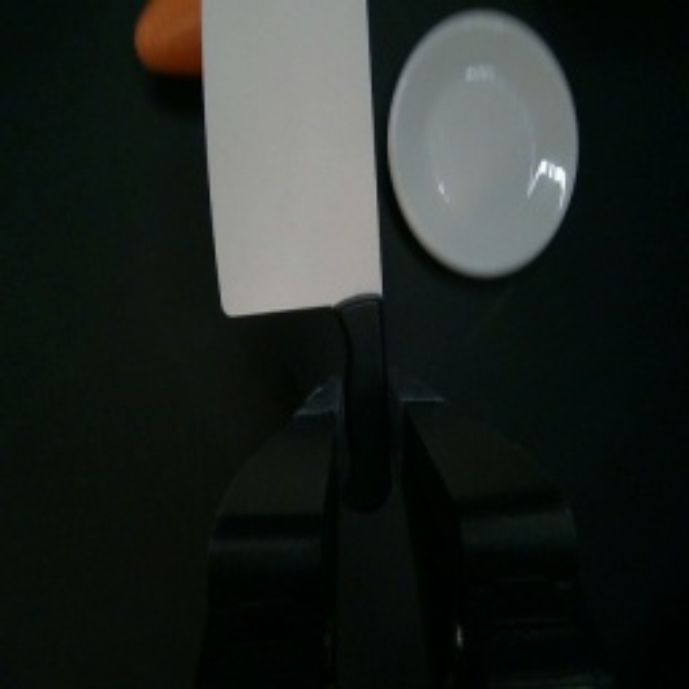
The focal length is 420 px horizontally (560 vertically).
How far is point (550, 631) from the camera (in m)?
0.066
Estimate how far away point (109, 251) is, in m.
0.206
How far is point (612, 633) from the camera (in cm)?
21.4
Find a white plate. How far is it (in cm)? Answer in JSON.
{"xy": [488, 141], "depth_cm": 21.7}
